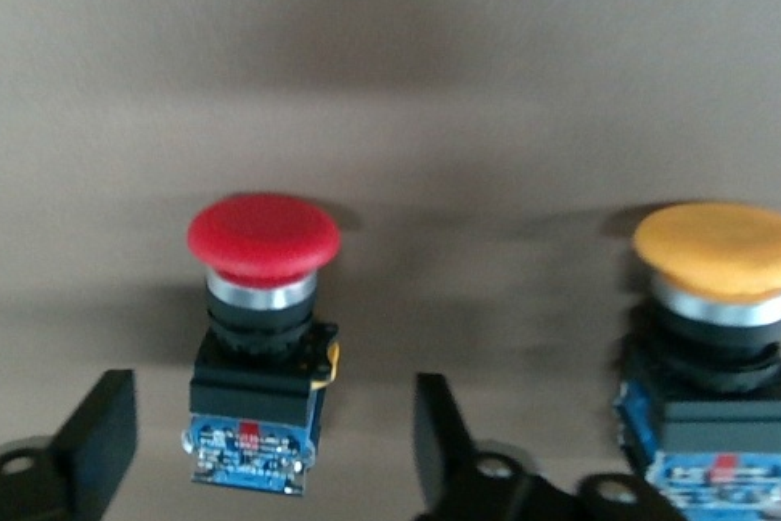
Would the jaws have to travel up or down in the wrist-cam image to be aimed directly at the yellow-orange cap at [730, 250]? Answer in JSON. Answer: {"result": "up"}
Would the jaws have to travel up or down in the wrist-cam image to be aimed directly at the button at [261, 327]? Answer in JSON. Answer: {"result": "up"}
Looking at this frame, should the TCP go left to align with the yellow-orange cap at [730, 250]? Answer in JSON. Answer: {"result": false}
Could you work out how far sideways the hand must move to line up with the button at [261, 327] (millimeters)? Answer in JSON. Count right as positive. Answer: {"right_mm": -5}
